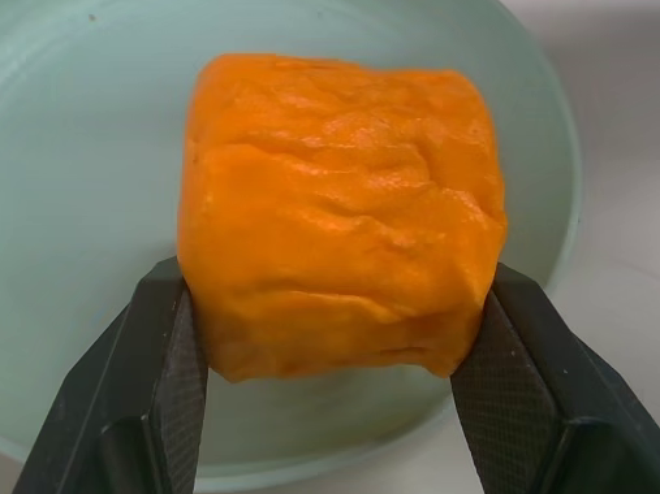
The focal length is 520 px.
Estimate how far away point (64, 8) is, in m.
0.19
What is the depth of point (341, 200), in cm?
7.8
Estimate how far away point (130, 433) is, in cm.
6.1
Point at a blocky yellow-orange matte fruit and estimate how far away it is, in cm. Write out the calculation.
Pixel: (341, 216)
Edges: (178, 217), (504, 217)
Size in pixels = 504 - 178 = 326 px
True size ≈ 5.1 cm
Depth = focal length * true size / size in pixels = 520 * 5.1 / 326 = 8.1 cm
